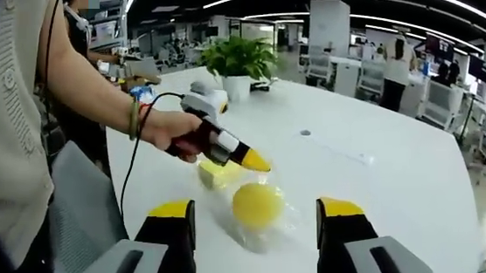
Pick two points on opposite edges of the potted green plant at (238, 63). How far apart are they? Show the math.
Real size ≈ 28.1 cm
Edges: (221, 77), (266, 42)
Apparent size = √((266 - 221)² + (77 - 42)²) = 57 px
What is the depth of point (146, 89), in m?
1.03
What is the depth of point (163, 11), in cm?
470.8
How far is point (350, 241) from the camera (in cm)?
5.6
